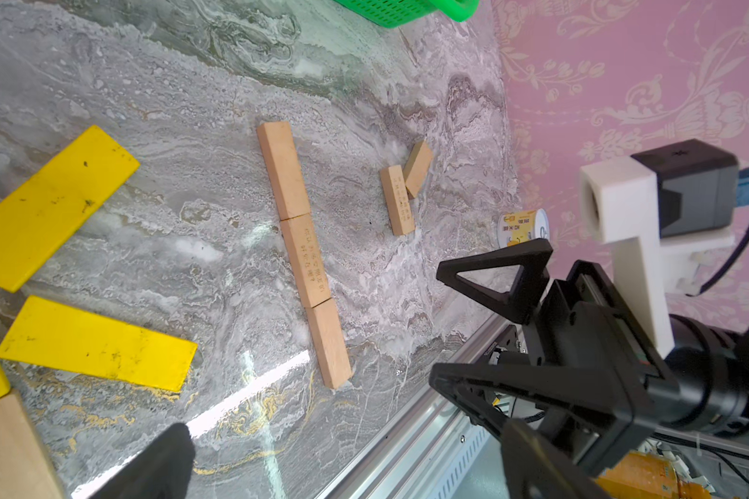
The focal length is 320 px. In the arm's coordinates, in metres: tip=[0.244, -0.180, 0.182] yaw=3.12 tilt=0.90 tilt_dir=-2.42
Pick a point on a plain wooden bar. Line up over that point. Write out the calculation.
Plain wooden bar: at (391, 174)
Going straight down, the gripper lands at: (187, 354)
Error right in the image ≈ 0.208 m
Error up in the image ≈ 0.158 m
Image right, in the arm's axes = (cos(yaw), sin(yaw)) = (cos(3.12), sin(3.12)) = (-1.000, 0.022)
Image up, in the arm's axes = (-sin(yaw), cos(yaw)) = (-0.022, -1.000)
Move = error right * image right + error up * image up = 0.208 * (-1.000, 0.022) + 0.158 * (-0.022, -1.000) = (-0.211, -0.153) m
Goal = tip + move = (0.244, -0.180) + (-0.211, -0.153) = (0.033, -0.333) m
Length of the move = sqrt((-0.211)^2 + (-0.153)^2) = 0.261 m
Lined up already (within 0.02 m)? 0.261 >= 0.02, so no
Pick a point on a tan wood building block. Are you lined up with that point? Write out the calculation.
Tan wood building block: at (277, 141)
Going straight down, the gripper lands at: (187, 354)
Error right in the image ≈ 0.063 m
Error up in the image ≈ 0.152 m
Image right, in the arm's axes = (cos(yaw), sin(yaw)) = (cos(3.12), sin(3.12)) = (-1.000, 0.022)
Image up, in the arm's axes = (-sin(yaw), cos(yaw)) = (-0.022, -1.000)
Move = error right * image right + error up * image up = 0.063 * (-1.000, 0.022) + 0.152 * (-0.022, -1.000) = (-0.066, -0.151) m
Goal = tip + move = (0.244, -0.180) + (-0.066, -0.151) = (0.178, -0.331) m
Length of the move = sqrt((-0.066)^2 + (-0.151)^2) = 0.165 m
Lined up (within 0.02 m)? 0.165 >= 0.02, so no
